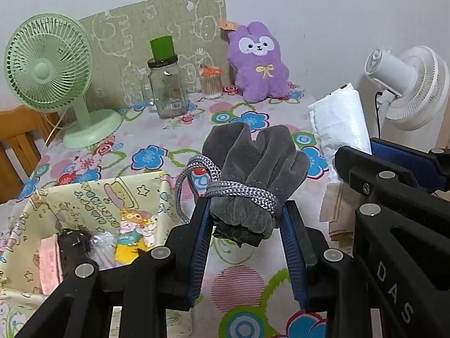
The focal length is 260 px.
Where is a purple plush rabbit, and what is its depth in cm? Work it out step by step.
Position in the image: (261, 69)
Opposite edges: (234, 69), (280, 56)
Size in the image = √((280 − 234)² + (69 − 56)²) = 48 px
Real size ≈ 11.9 cm
Distance = focal length × real size ÷ size in the image = 260 × 11.9 ÷ 48 = 64.5 cm
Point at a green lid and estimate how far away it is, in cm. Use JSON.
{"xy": [162, 48], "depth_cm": 51.8}
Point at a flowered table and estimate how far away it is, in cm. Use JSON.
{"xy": [242, 331], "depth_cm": 19.7}
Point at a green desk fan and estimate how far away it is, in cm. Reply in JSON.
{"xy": [50, 73], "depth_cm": 38.0}
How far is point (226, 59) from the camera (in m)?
0.70
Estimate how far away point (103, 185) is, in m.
0.26
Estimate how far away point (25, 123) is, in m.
0.57
